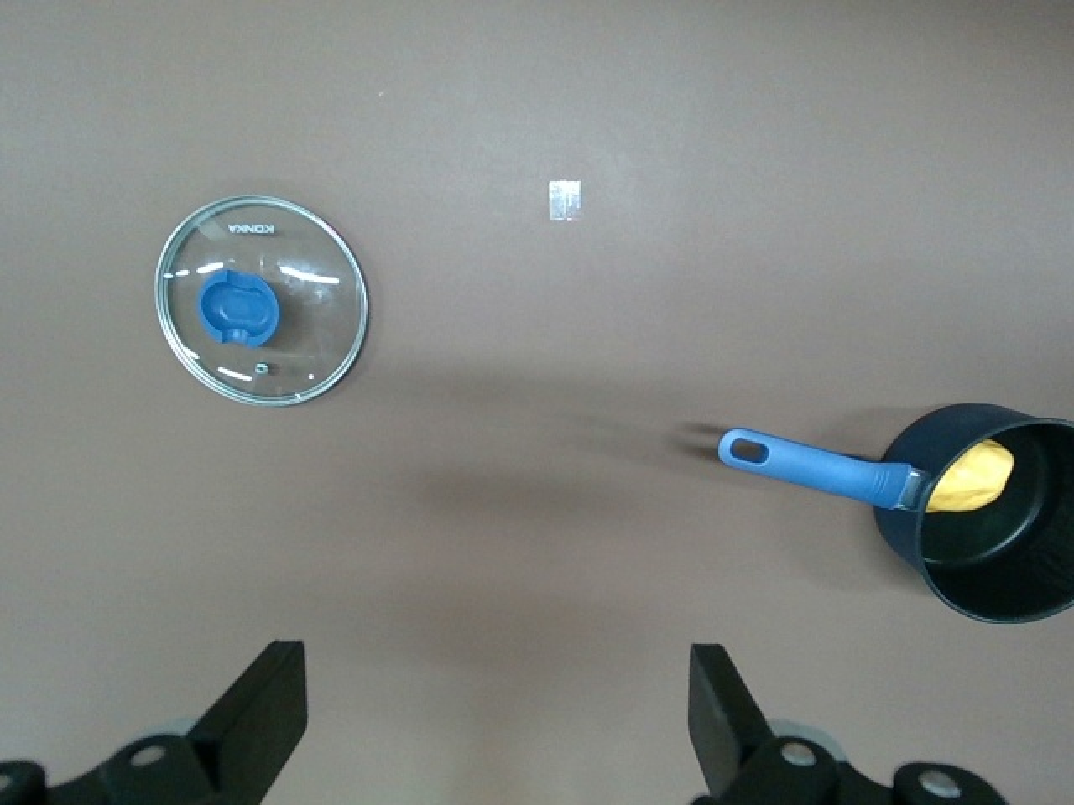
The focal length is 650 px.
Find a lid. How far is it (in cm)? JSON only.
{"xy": [262, 302], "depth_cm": 48.7}
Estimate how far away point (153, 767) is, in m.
0.100
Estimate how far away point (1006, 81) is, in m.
0.494
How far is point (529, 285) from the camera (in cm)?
52.9
